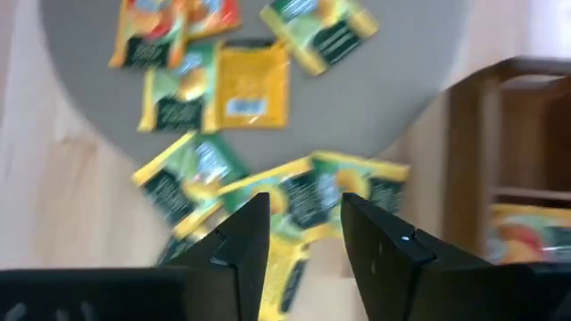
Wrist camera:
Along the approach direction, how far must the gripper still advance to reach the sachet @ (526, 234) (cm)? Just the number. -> 8.2
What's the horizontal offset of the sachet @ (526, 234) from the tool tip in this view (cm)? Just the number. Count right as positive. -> 16.6
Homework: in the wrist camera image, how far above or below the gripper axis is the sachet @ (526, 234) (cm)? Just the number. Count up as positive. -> -6.9
